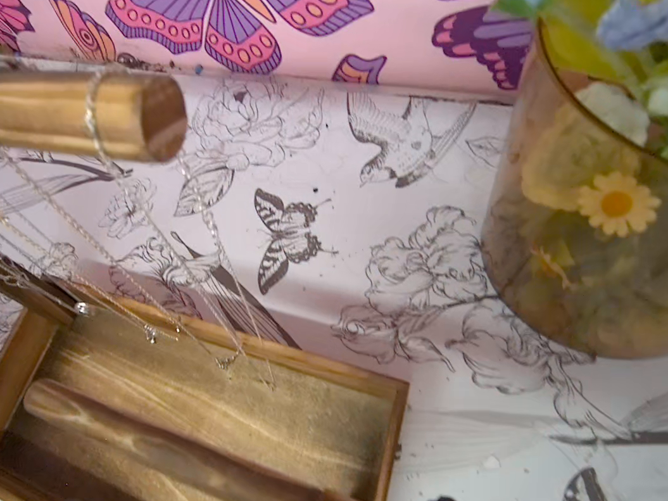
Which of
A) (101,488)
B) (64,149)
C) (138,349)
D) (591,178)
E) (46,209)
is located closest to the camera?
(64,149)

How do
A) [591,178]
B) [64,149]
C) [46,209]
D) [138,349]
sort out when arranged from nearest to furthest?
[64,149] → [591,178] → [138,349] → [46,209]

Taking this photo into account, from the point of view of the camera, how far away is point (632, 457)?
27.0 centimetres

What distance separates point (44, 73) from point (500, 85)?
0.401 meters

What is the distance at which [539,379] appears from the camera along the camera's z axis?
29.2 cm

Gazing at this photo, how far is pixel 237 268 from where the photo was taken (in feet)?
1.143

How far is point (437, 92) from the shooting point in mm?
432

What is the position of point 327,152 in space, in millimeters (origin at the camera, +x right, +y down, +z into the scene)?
(-9, -81, 394)

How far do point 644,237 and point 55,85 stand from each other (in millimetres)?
218

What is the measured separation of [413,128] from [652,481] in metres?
0.276

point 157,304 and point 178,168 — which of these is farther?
point 178,168

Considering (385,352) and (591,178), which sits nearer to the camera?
(591,178)

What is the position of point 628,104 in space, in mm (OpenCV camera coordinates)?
(116, -54, 204)

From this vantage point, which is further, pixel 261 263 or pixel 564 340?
pixel 261 263

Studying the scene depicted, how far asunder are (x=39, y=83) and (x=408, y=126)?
34.1 centimetres

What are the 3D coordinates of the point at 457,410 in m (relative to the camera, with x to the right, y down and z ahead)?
(0.076, 0.096, 0.286)

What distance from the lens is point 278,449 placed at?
278 millimetres

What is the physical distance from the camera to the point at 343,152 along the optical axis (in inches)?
15.45

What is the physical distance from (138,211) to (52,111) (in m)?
0.329

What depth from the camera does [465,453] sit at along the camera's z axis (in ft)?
0.899

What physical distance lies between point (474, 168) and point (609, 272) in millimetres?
162

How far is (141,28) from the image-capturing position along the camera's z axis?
1.563ft

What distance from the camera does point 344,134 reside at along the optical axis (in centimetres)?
40.1
